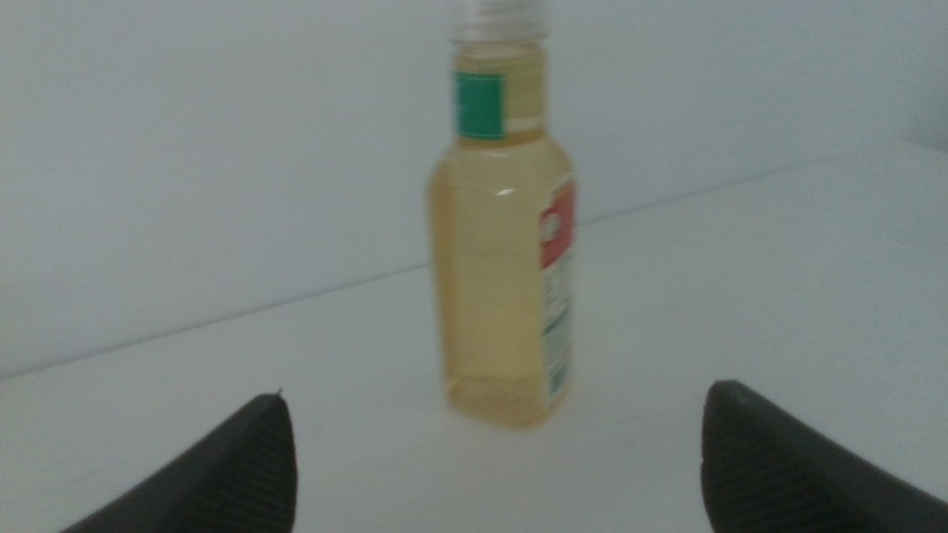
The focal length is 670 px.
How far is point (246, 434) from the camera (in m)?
0.10
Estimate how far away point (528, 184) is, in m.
0.28
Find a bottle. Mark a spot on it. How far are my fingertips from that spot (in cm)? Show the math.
Where the fingertips would meet: at (496, 441), depth ≈ 11.9 cm
Bottle: at (504, 267), depth ≈ 28.8 cm
Forward = object depth - fingertip depth = 28.8 - 11.9 = 16.9 cm
Right of the fingertips ≈ 0.9 cm
Down from the fingertips ≈ -3.1 cm
Straight-line distance = sqrt(forward^2 + right^2 + down^2) = sqrt(16.9^2 + 0.9^2 + (-3.1)^2) = 17.2 cm
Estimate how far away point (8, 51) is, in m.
0.34
